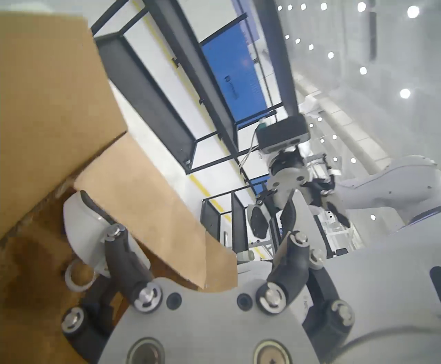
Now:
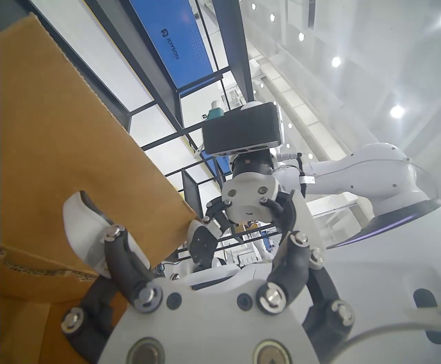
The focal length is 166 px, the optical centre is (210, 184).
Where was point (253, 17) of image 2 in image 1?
[310, 56]
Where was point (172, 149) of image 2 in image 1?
[224, 175]
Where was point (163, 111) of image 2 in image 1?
[223, 139]
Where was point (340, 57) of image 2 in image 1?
[409, 87]
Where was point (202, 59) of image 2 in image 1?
[259, 98]
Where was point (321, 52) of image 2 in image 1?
[386, 84]
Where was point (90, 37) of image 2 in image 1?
[171, 84]
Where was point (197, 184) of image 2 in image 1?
[244, 207]
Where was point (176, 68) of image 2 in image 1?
[235, 106]
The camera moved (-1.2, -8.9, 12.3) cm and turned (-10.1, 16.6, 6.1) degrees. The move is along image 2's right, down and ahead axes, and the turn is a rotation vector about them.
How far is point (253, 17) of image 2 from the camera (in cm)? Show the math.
Same point in image 1: (310, 56)
Lens distortion: too large to triangulate
Depth: about 423.7 cm
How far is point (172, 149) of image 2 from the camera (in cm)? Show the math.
Same point in image 1: (224, 175)
Lens distortion: small
Corrected for the turn = (224, 175) rotated by (10.1, -16.6, -6.1) degrees = (172, 146)
Shift in y = 146 - 149 = -3 px, too small to triangulate
Depth: about 265.6 cm
